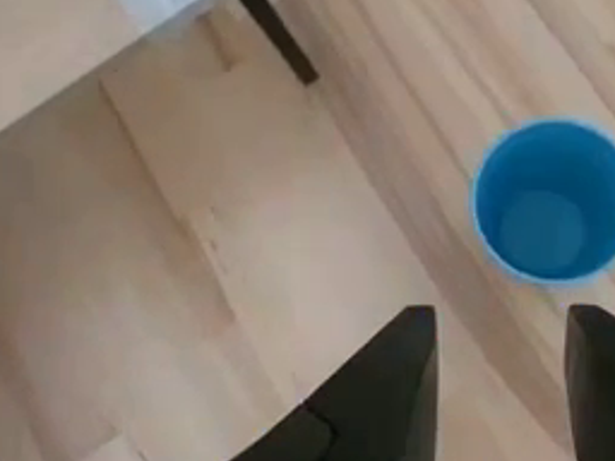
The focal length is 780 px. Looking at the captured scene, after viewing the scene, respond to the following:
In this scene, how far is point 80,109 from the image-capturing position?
1.721ft

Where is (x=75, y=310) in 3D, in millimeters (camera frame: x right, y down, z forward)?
(-137, 48, 504)

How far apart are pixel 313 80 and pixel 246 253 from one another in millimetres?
114

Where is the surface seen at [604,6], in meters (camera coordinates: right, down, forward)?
(0.183, -0.139, 0.458)

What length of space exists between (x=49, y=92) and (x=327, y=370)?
214 mm

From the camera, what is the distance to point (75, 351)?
0.500 meters

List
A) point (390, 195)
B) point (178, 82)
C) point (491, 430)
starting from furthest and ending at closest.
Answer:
point (178, 82), point (390, 195), point (491, 430)

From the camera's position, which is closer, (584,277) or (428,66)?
(584,277)

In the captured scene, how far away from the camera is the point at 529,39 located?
1.529 ft

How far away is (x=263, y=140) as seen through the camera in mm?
494

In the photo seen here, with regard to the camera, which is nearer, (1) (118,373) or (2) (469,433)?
(2) (469,433)

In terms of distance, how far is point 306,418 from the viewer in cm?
7.4

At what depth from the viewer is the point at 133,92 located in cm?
51.8

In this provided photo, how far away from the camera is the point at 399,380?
0.081m

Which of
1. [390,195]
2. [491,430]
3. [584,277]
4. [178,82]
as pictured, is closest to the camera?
[584,277]

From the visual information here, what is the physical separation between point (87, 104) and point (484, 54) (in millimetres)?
253

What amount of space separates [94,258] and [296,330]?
13.4 cm

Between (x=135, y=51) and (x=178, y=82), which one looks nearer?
(x=135, y=51)

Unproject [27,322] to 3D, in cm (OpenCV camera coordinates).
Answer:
(-16.6, 5.5, 50.9)

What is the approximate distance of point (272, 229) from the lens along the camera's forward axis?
484mm

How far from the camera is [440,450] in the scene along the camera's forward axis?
17.38 inches

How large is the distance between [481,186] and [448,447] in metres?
0.163
